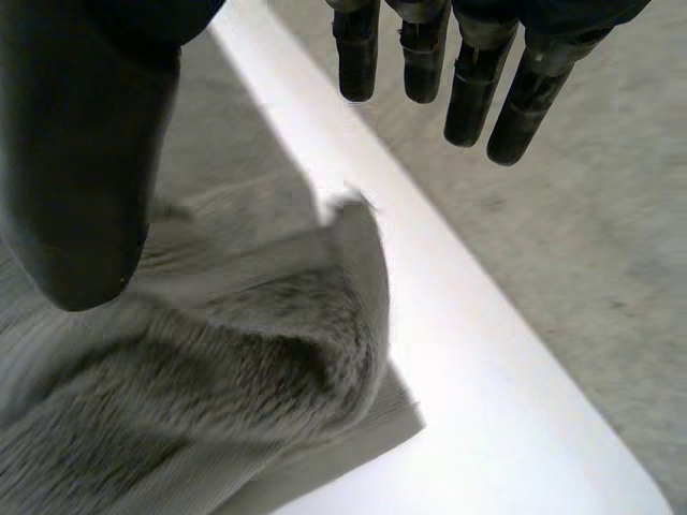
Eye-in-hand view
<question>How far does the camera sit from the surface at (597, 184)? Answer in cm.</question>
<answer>Approx. 53.0 centimetres.</answer>
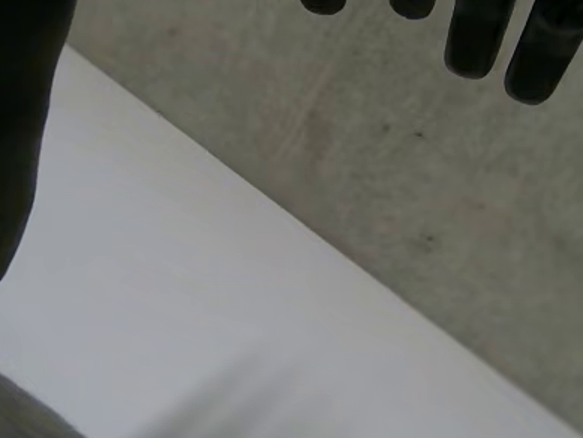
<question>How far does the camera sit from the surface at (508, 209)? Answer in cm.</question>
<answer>Approx. 63.0 centimetres.</answer>
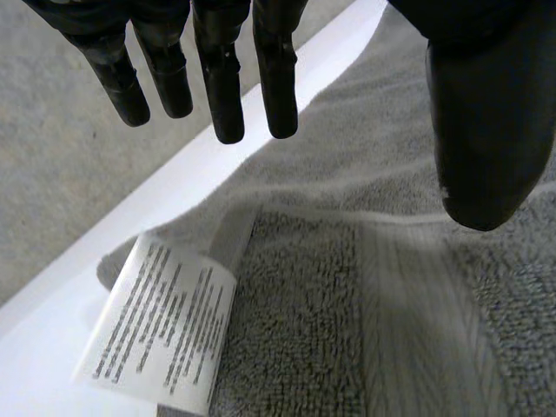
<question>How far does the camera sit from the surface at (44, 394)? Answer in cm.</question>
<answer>Approx. 26.3 centimetres.</answer>
